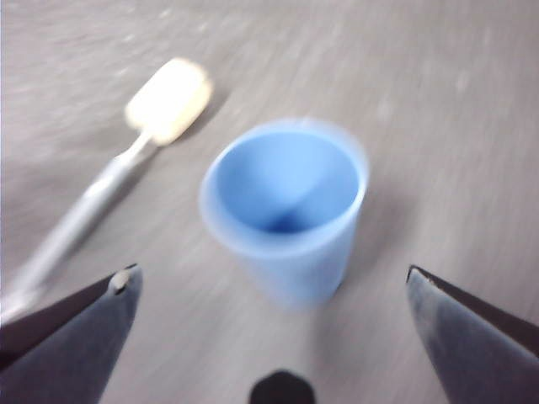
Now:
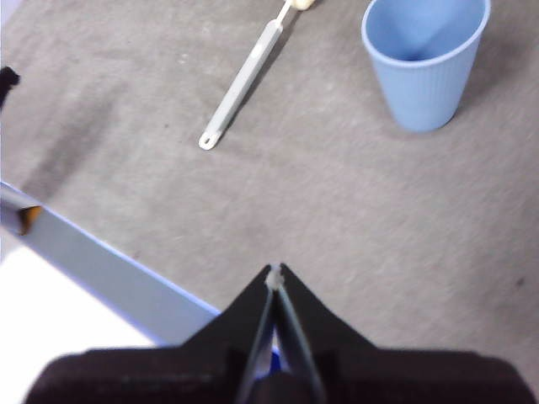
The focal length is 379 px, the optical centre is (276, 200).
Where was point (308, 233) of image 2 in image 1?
out of view
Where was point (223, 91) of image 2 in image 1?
[41, 236]
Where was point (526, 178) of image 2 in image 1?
[436, 387]
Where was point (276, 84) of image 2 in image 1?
[119, 231]
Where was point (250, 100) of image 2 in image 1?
[79, 251]
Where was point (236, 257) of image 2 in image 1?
out of view
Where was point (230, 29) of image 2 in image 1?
[72, 157]
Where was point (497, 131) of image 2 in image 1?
[391, 314]
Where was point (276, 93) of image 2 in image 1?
[117, 243]
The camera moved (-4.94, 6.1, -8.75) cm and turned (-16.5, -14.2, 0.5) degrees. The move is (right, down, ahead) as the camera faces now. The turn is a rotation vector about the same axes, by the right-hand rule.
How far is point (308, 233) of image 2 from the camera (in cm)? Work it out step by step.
Same point in image 1: out of view, so can't triangulate
Depth by eye ≈ 34.4 cm
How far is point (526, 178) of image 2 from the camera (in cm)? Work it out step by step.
Same point in image 1: (436, 387)
Lens distortion: small
Without the rotation = (436, 387) rotated by (16.5, 14.2, -0.5) degrees = (540, 280)
Disparity in y = 280 - 178 = 102 px
Pixels from centre = 280 - 200 = 80 px
Depth = (focal length · move down - pixels from centre · move ahead) / disparity = (379 · 6.1 - 80 · (-8.75)) / 102 = (2311.9 - (-700)) / 102 = 3011.9 / 102 = 29.5 cm
